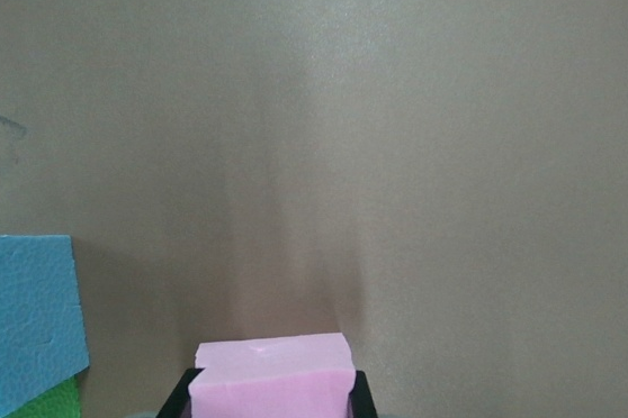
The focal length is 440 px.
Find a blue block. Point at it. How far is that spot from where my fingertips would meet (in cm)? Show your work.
Where the fingertips would meet: pixel (274, 409), depth ≈ 16.4 cm
Blue block: pixel (11, 334), depth ≈ 14.8 cm
Forward = object depth - fingertip depth = 14.8 - 16.4 = -1.6 cm
Right of the fingertips ≈ -8.9 cm
Down from the fingertips ≈ -3.1 cm
Total distance = sqrt(forward^2 + right^2 + down^2) = sqrt((-1.6)^2 + (-8.9)^2 + (-3.1)^2) = 9.6 cm
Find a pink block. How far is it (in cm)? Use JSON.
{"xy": [269, 397], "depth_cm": 13.8}
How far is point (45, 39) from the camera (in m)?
0.193
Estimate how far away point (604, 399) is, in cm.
19.5
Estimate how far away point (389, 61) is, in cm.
19.4
